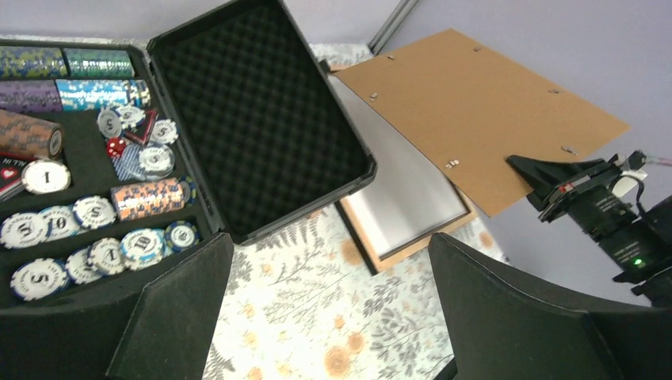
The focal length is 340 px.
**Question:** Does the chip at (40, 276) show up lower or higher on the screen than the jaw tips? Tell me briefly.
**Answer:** The chip at (40, 276) is lower in the photo.

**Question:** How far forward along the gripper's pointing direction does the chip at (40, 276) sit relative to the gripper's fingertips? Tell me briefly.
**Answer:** 6.4 cm in the pointing direction.

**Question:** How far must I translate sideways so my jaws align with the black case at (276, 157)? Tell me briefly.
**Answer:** 7.8 cm to the left, more or less.

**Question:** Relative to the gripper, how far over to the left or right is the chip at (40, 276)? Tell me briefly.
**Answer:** 28.2 cm to the left or so.

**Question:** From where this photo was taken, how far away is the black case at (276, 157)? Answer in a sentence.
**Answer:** It's roughly 44.1 cm from the lens.

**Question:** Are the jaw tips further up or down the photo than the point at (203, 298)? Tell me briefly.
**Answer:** The jaw tips are further up in the photo.

